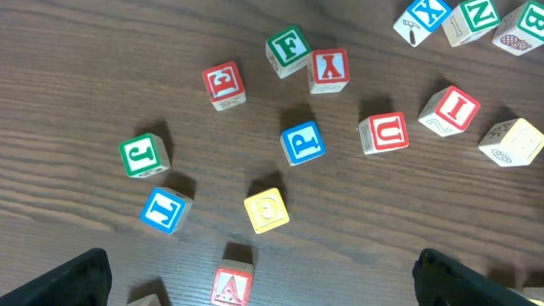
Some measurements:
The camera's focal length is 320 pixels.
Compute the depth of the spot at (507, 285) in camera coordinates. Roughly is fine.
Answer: 11 inches
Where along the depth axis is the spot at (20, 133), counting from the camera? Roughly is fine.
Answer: 11 inches
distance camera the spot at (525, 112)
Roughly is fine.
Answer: 12 inches
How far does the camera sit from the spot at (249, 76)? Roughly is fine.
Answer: 12 inches
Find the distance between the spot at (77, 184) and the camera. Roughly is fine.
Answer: 11 inches
